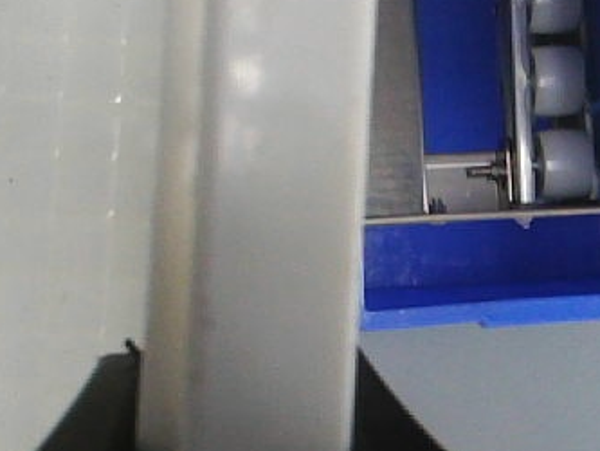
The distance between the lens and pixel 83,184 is 294 millimetres.
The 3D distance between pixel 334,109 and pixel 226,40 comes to 11 millimetres.
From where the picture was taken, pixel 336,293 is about 82 millimetres away.
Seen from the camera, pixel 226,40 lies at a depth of 79 millimetres.
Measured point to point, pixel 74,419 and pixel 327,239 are 37 millimetres apart.
